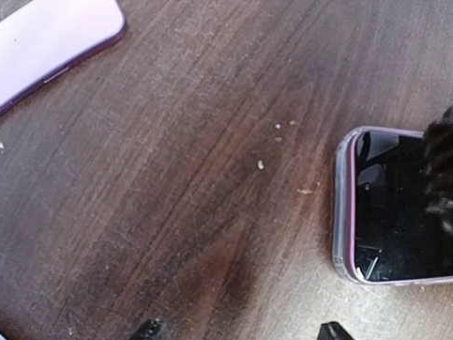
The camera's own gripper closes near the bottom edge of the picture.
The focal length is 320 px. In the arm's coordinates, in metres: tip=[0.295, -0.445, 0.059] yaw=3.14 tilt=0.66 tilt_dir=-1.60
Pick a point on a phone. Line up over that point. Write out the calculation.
Phone: pixel (75, 20)
Going straight down, the gripper lands at: (239, 311)
Gap right in the image ≈ -0.101 m
Gap up in the image ≈ 0.156 m
Image right, in the arm's axes = (cos(yaw), sin(yaw)) = (cos(3.14), sin(3.14)) = (-1.000, 0.002)
Image up, in the arm's axes = (-sin(yaw), cos(yaw)) = (-0.002, -1.000)
Move = gap right × image right + gap up × image up = -0.101 × (-1.000, 0.002) + 0.156 × (-0.002, -1.000) = (0.101, -0.156) m
Goal = tip + move = (0.295, -0.445) + (0.101, -0.156) = (0.396, -0.601) m
Distance to move = √(0.101² + (-0.156)²) = 0.186 m
Lined up to begin with (within 0.02 m)? 0.186 ≥ 0.02, so no
